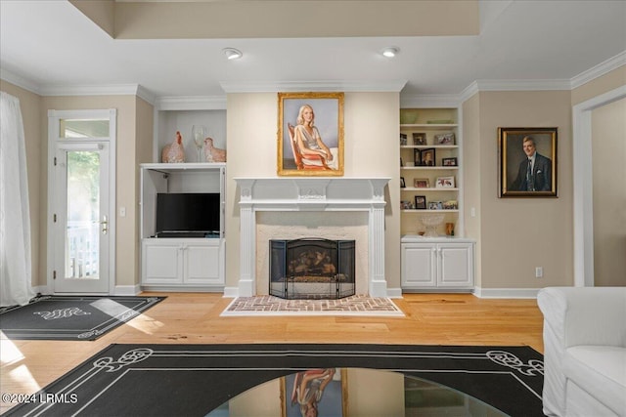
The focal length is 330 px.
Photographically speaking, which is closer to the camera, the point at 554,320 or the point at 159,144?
the point at 554,320

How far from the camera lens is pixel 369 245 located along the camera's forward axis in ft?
14.0

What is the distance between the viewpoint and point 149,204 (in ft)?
15.1

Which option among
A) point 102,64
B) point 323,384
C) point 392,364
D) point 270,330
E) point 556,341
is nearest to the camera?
point 323,384

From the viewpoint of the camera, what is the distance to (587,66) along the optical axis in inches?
149

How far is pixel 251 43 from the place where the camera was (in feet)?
10.7

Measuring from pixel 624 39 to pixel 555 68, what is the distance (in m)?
0.70

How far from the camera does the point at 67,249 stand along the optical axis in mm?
4434

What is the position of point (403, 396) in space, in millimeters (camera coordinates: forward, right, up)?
(1385, 378, -784)

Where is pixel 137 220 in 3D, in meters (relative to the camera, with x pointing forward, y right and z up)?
(4.45, -2.36, -0.16)

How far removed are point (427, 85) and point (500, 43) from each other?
3.80 ft

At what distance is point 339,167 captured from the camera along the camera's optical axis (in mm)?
4258

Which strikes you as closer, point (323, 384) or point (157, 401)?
point (323, 384)

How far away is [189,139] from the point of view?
5.01m

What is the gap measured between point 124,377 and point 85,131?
3583 mm

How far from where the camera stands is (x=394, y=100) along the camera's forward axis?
4.30 m

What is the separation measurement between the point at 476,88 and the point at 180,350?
4467 mm

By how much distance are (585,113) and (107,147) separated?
6.10m

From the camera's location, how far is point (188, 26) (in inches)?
126

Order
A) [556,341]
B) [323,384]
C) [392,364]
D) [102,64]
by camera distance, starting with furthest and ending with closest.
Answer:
[102,64]
[392,364]
[556,341]
[323,384]

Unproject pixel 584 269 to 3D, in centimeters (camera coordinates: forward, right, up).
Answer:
(402, 329, -73)

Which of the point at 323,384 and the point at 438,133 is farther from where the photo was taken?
the point at 438,133

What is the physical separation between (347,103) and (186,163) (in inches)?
94.2
